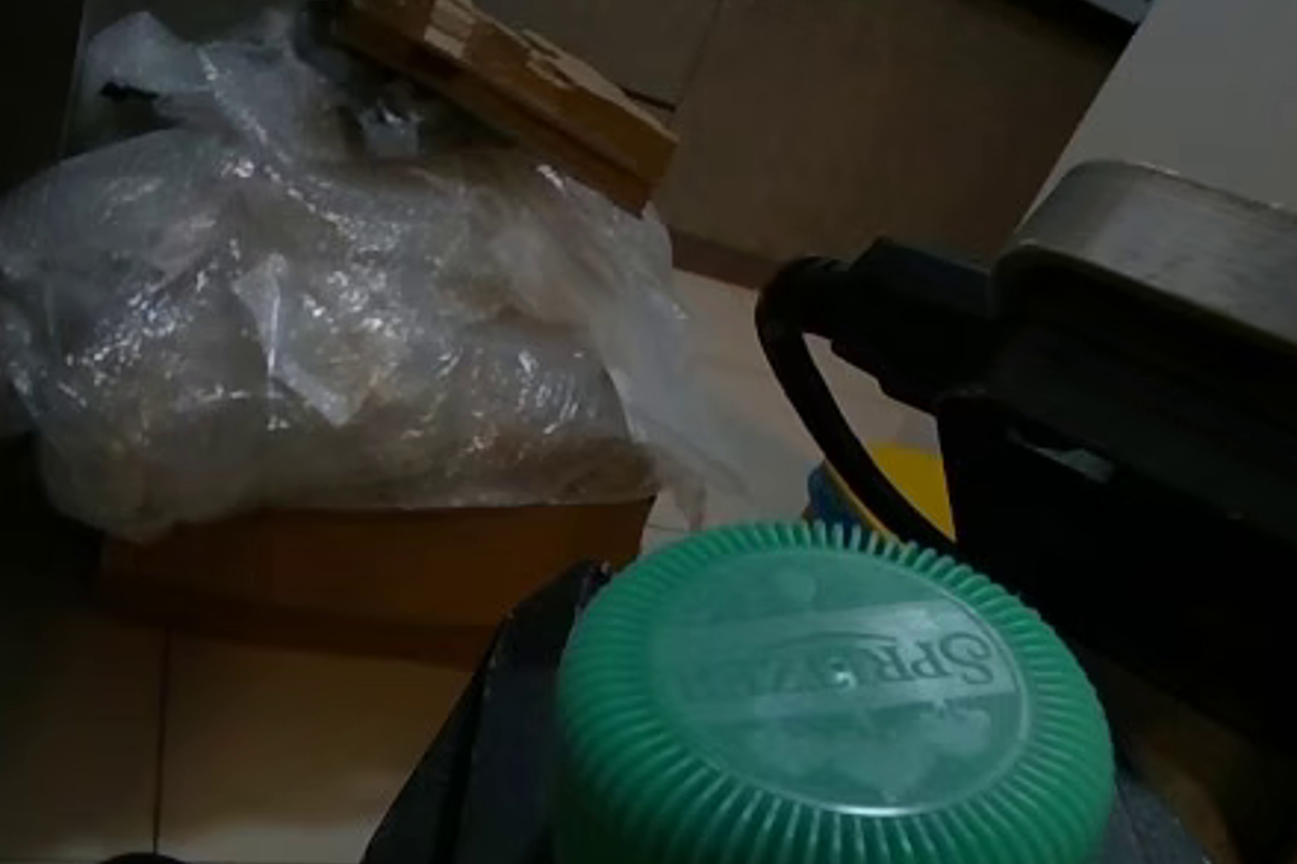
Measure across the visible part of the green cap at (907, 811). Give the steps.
True size: about 3.0 cm
Edge pixels: (558, 803), (1104, 817)
Apparent size = sqrt((1104 - 558)^2 + (817 - 803)^2) = 546 px
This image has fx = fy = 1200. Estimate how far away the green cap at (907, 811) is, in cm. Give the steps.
Distance from the camera = focal length * true size / apparent size = 1200 * 3.0 / 546 = 6.6 cm
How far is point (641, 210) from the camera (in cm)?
110.9
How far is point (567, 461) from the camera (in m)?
1.022
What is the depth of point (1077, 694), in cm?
6.8
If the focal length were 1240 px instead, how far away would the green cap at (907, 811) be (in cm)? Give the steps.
Distance from the camera = focal length * true size / apparent size = 1240 * 3.0 / 546 = 6.8 cm
